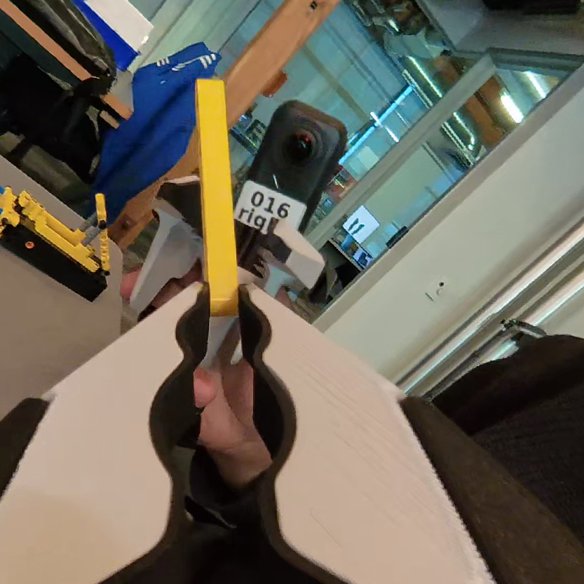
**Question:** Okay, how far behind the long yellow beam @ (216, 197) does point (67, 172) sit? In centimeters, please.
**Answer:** approx. 328.1 centimeters

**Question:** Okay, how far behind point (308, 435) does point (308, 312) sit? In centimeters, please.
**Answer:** approx. 483.4 centimeters

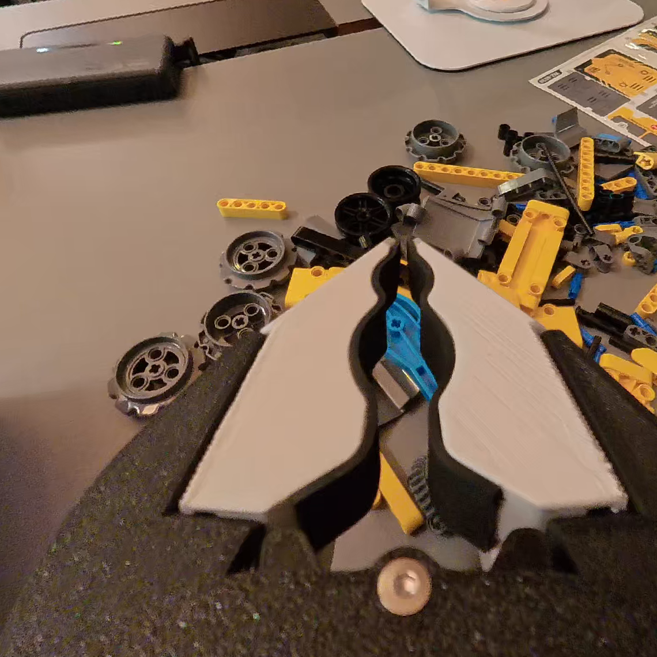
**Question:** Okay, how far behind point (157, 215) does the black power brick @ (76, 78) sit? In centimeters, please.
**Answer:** approx. 5.3 centimeters

